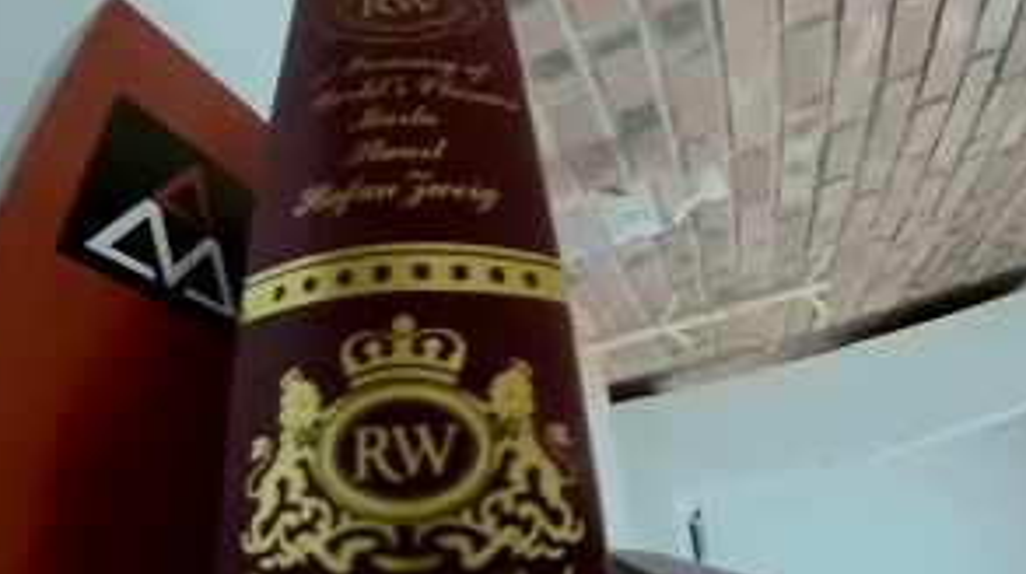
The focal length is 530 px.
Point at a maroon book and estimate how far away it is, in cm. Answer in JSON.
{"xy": [414, 526], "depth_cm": 8.4}
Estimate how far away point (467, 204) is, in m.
0.103
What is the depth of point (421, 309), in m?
0.096
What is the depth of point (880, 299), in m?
1.031
